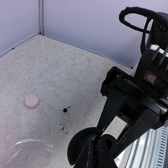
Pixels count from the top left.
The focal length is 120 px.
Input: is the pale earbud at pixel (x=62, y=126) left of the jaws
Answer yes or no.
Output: yes
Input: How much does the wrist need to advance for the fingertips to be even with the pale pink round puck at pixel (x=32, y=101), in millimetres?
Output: 242 millimetres
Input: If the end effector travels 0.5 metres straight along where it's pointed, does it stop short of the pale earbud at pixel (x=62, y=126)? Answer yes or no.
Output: no
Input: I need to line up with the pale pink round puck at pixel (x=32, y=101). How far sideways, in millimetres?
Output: left: 198 millimetres
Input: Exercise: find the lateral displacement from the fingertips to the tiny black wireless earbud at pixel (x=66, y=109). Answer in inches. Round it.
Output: left: 3 inches
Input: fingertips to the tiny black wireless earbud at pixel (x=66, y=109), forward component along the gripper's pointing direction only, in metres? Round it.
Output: 0.25 metres
